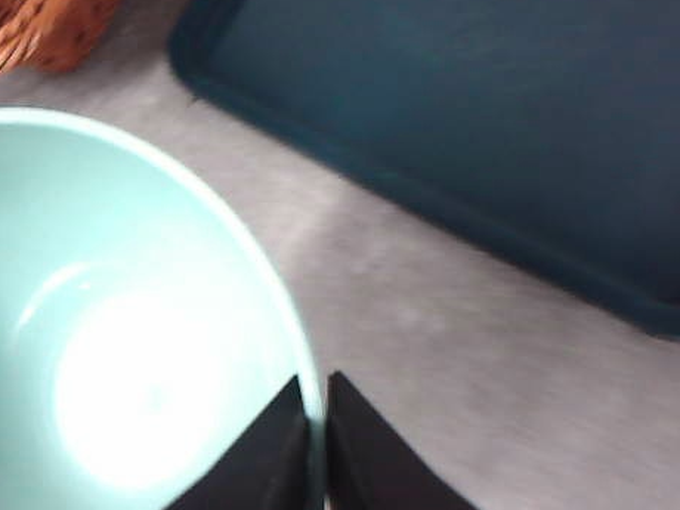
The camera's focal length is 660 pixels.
Quick check: how far is the empty teal bowl at (53, 357) from the spot at (163, 51)? A rough figure will do. Write "n/a" for anything that's not in the picture.
Answer: Around 8 inches, point to point.
Does this frame include the black tray? (yes/no)
Answer: yes
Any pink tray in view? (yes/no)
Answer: no
If I drew a straight line from the spot at (231, 275) to the spot at (117, 472), how long would it be? A rough figure will do.
Answer: That's roughly 2 inches.
